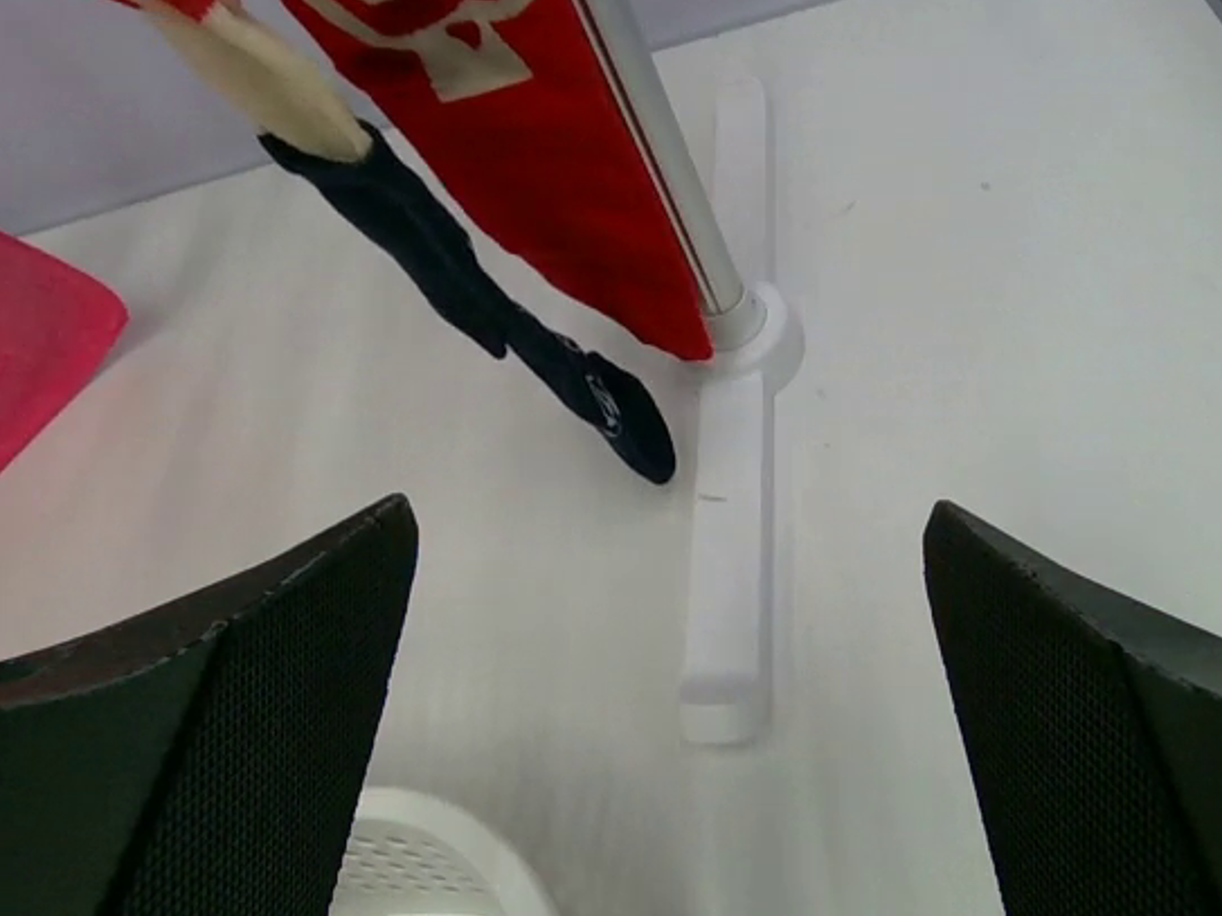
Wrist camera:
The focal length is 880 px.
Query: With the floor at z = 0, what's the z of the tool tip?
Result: about 20.1 centimeters
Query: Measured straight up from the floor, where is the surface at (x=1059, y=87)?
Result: about 0.0 centimeters
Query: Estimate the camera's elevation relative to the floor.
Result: about 32.8 centimeters
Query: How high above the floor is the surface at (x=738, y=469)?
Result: about 1.9 centimeters
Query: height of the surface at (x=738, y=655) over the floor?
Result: about 2.0 centimeters
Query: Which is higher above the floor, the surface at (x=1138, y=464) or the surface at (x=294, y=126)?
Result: the surface at (x=294, y=126)
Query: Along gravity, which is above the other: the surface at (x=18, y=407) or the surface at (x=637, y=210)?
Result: the surface at (x=637, y=210)
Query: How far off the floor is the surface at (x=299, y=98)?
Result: about 22.3 centimeters
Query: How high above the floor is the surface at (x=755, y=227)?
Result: about 1.7 centimeters
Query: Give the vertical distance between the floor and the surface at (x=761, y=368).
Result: about 2.1 centimeters
